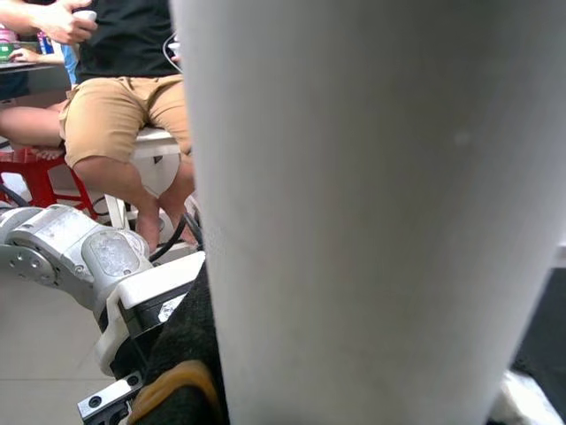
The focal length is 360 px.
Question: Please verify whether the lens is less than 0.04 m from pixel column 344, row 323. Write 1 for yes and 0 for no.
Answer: 0

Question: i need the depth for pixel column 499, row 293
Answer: 0.054 m.

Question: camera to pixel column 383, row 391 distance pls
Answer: 0.061 m.

